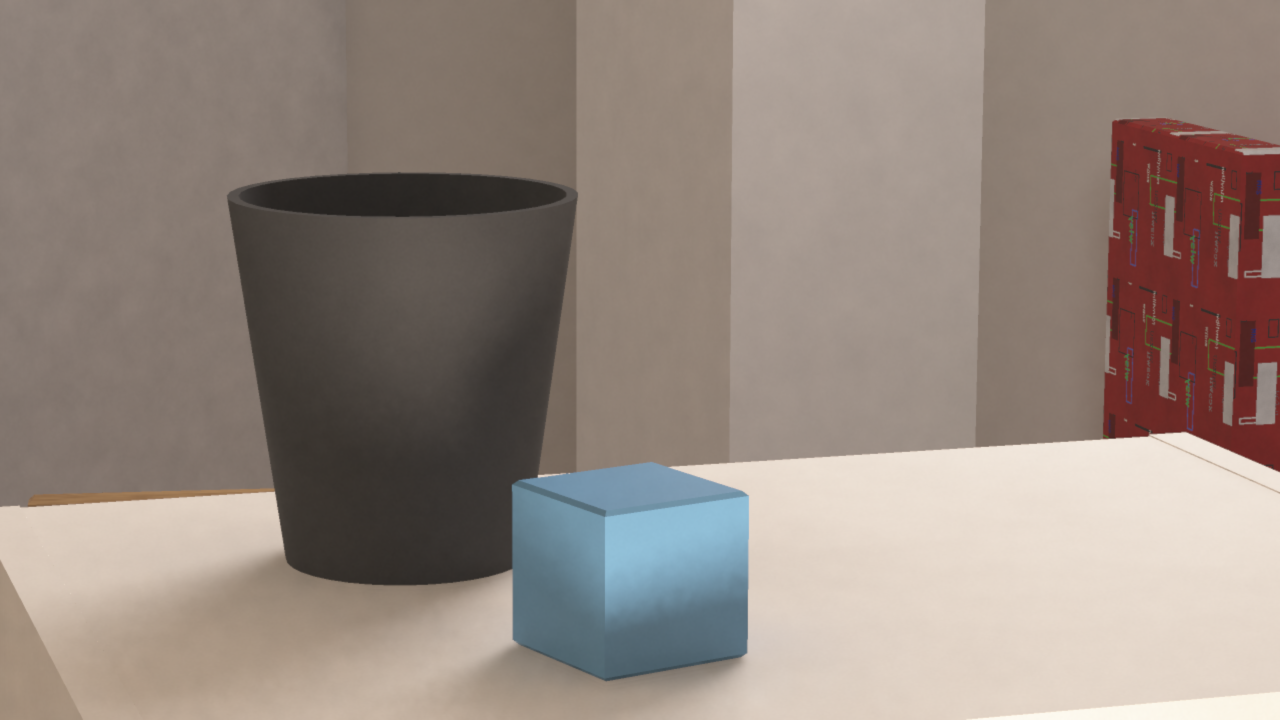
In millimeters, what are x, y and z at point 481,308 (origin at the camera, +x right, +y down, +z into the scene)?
(-40, -13, 840)

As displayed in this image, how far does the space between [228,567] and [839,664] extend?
180mm

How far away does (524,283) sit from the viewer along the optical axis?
2.778ft

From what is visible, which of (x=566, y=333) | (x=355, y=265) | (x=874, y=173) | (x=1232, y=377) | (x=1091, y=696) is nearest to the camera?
(x=1091, y=696)

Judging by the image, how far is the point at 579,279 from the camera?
3905 mm

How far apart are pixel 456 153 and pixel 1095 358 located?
1.089 meters

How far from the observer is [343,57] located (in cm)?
498.0

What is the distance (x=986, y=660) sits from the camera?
0.789m

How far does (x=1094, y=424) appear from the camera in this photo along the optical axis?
4287 millimetres

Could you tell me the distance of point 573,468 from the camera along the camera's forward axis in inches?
190.10

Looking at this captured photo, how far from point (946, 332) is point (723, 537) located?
2.662 metres

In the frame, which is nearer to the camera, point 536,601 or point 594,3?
point 536,601

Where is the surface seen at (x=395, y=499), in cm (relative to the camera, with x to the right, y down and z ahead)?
(-6.2, 3.6, 85.0)

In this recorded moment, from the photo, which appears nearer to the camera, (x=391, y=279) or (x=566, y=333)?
(x=391, y=279)

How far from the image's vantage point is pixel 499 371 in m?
0.849

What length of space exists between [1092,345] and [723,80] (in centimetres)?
108.7

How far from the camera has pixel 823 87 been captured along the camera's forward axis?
10.962ft
